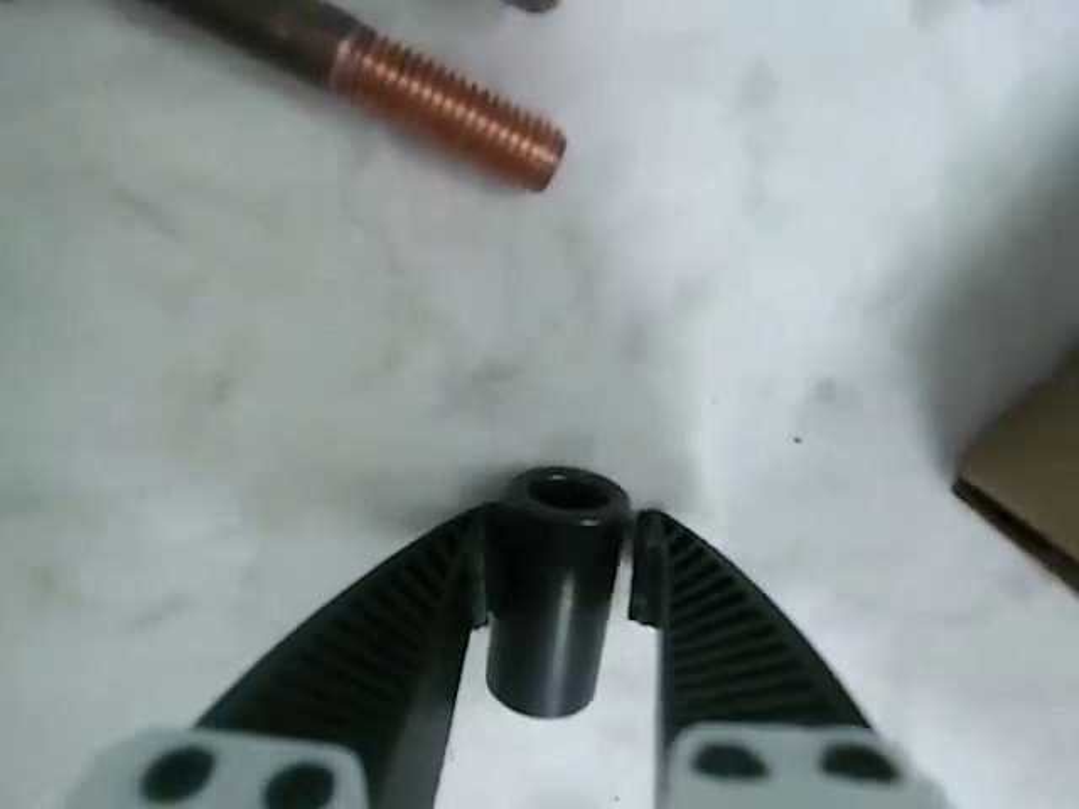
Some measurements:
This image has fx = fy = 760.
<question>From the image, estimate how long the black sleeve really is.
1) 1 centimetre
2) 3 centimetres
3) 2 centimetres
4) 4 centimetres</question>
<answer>4) 4 centimetres</answer>
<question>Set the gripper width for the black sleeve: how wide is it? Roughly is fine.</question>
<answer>2 centimetres</answer>
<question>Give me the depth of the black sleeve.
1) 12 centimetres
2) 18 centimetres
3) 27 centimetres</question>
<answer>1) 12 centimetres</answer>
